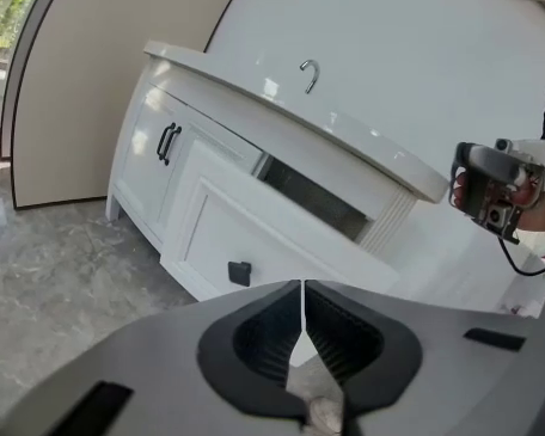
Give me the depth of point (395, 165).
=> I'd say 264 mm.
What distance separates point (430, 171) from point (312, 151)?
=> Estimated: 241 mm.
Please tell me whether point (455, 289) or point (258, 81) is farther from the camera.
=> It would be point (455, 289).
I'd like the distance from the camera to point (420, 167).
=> Estimated at 246 mm.
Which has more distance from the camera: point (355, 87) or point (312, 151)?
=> Point (355, 87) is farther.
